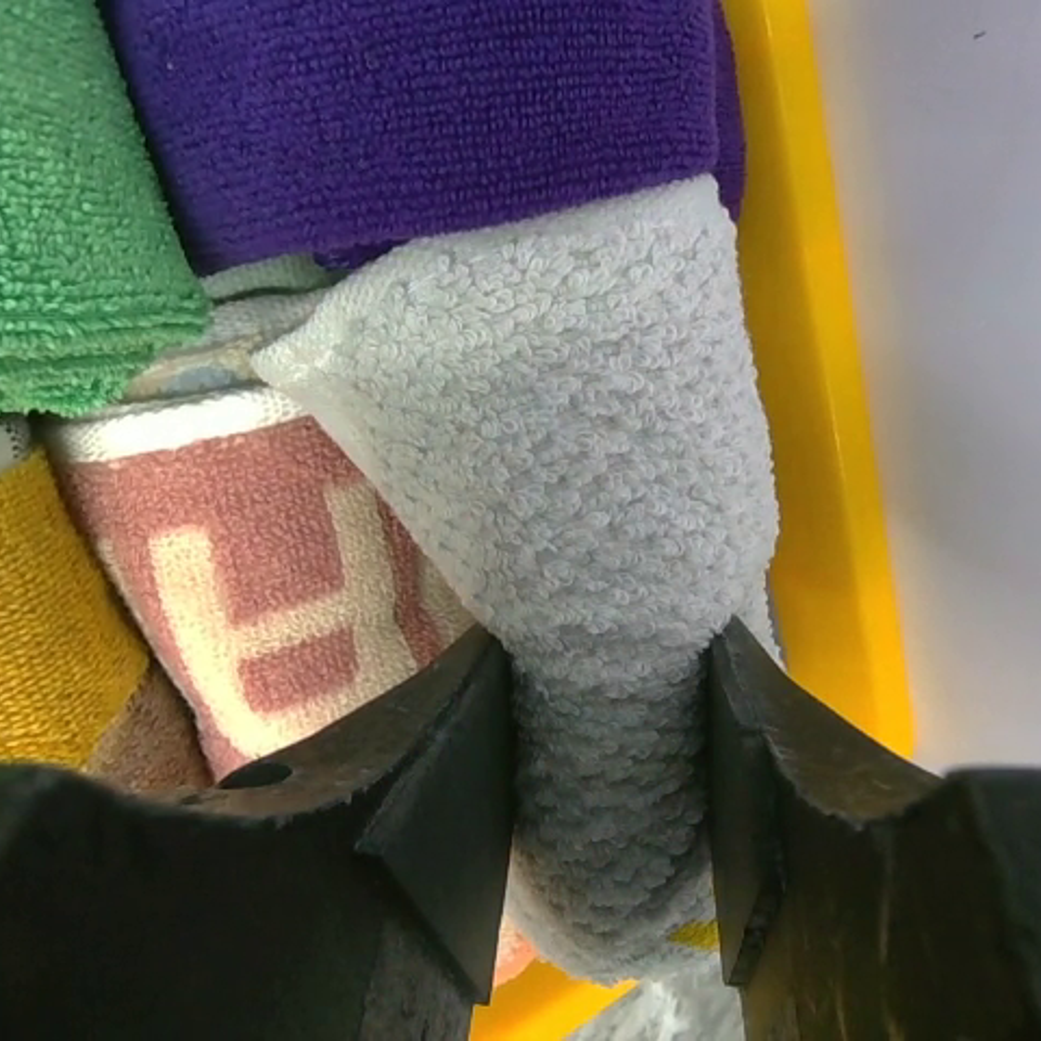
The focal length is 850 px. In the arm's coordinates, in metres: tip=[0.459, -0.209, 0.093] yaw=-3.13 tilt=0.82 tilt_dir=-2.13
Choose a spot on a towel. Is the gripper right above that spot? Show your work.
Towel: at (339, 129)
Spot straight below the gripper: (613, 621)
Gap right in the image ~ -0.046 m
Gap up in the image ~ 0.072 m
Image right, in the arm's axes = (cos(yaw), sin(yaw)) = (cos(-3.13), sin(-3.13)) = (-1.000, -0.012)
Image up, in the arm's axes = (-sin(yaw), cos(yaw)) = (0.012, -1.000)
Move = gap right * image right + gap up * image up = -0.046 * (-1.000, -0.012) + 0.072 * (0.012, -1.000) = (0.047, -0.071) m
Target = tip + move = (0.459, -0.209) + (0.047, -0.071) = (0.506, -0.280) m
Distance to move = sqrt(0.047**2 + (-0.071)**2) = 0.085 m
Lined up (within 0.02 m)? 0.085 >= 0.02, so no
